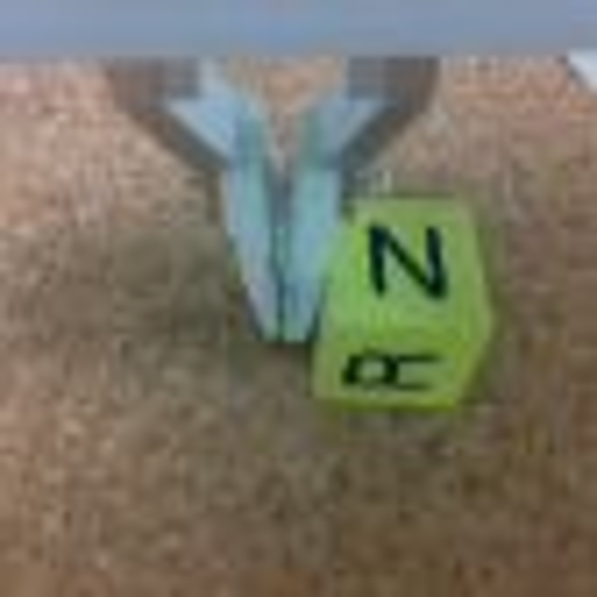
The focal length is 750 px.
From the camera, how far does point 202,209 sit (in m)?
0.21

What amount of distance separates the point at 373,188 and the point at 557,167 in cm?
5.9

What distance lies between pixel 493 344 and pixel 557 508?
0.141 ft

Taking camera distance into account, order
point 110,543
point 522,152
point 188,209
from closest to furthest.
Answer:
point 110,543, point 188,209, point 522,152

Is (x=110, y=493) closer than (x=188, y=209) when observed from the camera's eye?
Yes

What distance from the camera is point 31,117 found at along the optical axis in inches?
9.05

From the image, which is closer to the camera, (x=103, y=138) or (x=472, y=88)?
(x=103, y=138)

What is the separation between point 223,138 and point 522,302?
9.8 centimetres

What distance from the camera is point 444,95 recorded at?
247mm

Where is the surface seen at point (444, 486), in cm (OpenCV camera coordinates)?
(3.1, 4.2, 16.7)

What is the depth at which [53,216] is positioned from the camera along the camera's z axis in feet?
0.68

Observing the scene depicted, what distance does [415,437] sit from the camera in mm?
174

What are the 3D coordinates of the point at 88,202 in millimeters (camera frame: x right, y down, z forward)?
(-61, -27, 211)

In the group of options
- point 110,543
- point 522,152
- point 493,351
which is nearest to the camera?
point 110,543

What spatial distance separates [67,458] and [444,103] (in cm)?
16.0

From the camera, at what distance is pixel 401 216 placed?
0.17 m

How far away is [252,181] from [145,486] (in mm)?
70

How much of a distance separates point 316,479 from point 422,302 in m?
0.05

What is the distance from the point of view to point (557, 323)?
195 mm

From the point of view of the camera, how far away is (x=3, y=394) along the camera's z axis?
17.5 cm

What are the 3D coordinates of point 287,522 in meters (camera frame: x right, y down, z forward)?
(-0.004, 0.048, 0.160)

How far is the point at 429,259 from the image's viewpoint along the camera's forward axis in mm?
169
